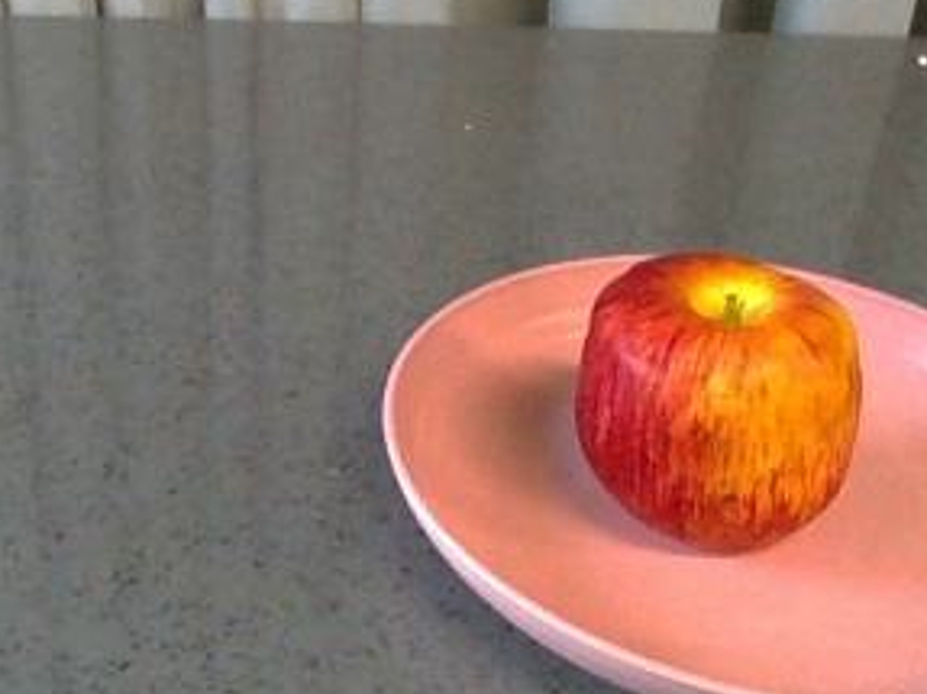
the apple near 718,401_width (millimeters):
67
